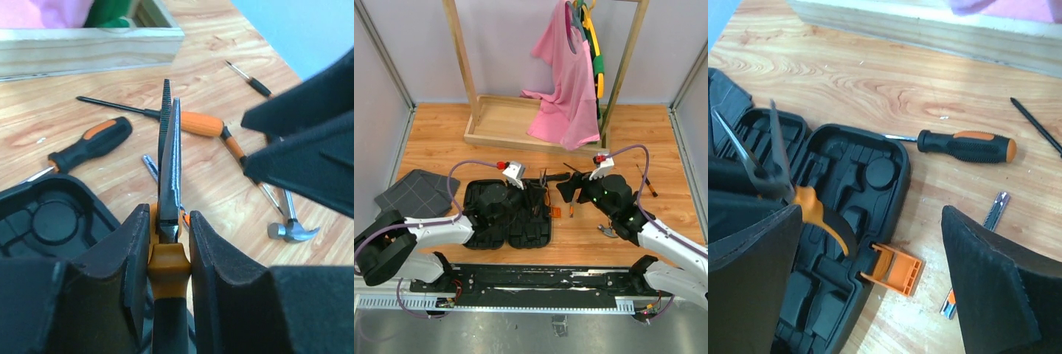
<question>Report the depth value at the pliers @ (169,170). Report lengths in millimeters.</question>
<answer>133</answer>
<question>I need to know which is nearer the camera, the hammer @ (291,227) or point (311,157).</question>
<answer>point (311,157)</answer>
<question>Report the point-to-point distance between the hammer @ (291,227) and the pliers @ (169,170). Report lengths in millimeters.</question>
<answer>273</answer>
<question>How far back from the lens is point (68,207), in millimeters?</question>
<answer>250</answer>
<question>Given 500 mm, is point (295,96) nearer the camera than that?</question>
<answer>Yes.</answer>
<question>distance from camera to point (233,51), in millimeters?</question>
<answer>536</answer>
<question>Between point (257,248) and point (295,96), how far is it, in millimeters?</question>
<answer>196</answer>
